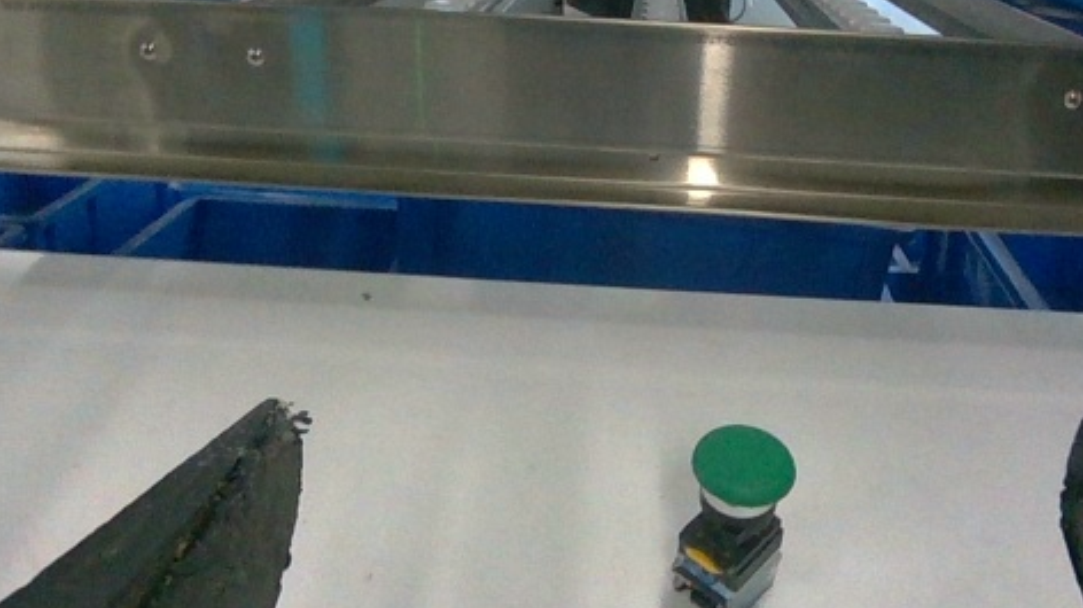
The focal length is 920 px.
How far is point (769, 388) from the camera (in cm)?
48.5
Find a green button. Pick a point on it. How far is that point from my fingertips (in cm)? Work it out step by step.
Where the fingertips would meet: at (672, 432), depth ≈ 10.1 cm
Green button: at (735, 524), depth ≈ 33.4 cm
Ahead = object depth - fingertip depth = 33.4 - 10.1 = 23.3 cm
Right of the fingertips ≈ 4.4 cm
Down from the fingertips ≈ 8.6 cm
Distance = √(ahead² + right² + down²) = √(23.3² + 4.4² + 8.6²) = 25.2 cm
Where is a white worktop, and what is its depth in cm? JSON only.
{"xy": [533, 439], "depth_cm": 45.0}
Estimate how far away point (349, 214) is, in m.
1.232
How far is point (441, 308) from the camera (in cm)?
53.7
